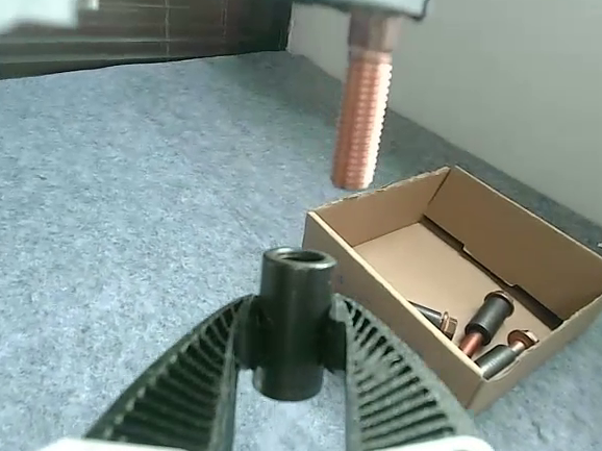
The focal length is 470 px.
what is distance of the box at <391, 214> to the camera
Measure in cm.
37.5 cm
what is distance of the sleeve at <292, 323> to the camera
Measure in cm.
11.2 cm
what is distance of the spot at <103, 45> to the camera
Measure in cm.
62.5 cm
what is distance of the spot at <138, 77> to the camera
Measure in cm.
59.4 cm
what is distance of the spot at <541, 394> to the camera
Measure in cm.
28.0 cm
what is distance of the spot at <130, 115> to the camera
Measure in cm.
51.1 cm
